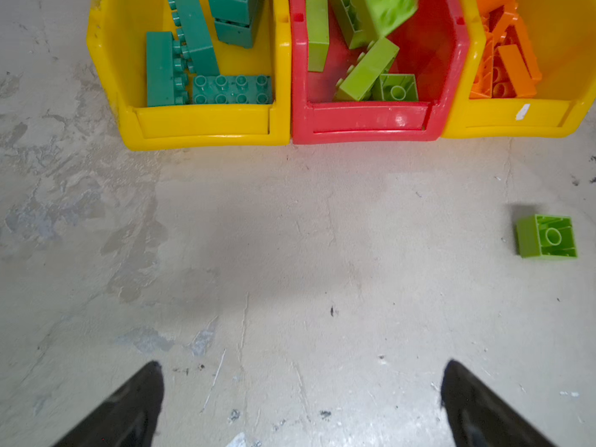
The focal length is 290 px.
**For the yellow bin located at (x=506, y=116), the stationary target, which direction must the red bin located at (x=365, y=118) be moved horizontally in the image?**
right

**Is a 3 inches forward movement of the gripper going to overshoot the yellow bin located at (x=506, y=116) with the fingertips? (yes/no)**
no

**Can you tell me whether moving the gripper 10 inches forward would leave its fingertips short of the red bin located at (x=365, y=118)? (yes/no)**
no

